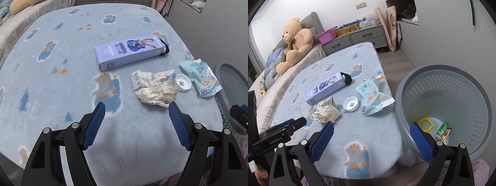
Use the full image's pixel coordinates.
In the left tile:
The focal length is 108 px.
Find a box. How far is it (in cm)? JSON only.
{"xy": [129, 51], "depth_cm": 20.5}
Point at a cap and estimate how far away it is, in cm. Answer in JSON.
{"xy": [183, 83], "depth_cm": 22.3}
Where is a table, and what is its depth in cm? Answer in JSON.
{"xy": [49, 99], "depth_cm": 14.9}
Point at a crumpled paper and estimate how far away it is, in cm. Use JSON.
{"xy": [154, 88], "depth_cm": 16.0}
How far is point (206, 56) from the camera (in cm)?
63.0
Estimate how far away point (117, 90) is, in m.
0.190
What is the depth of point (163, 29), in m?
0.359
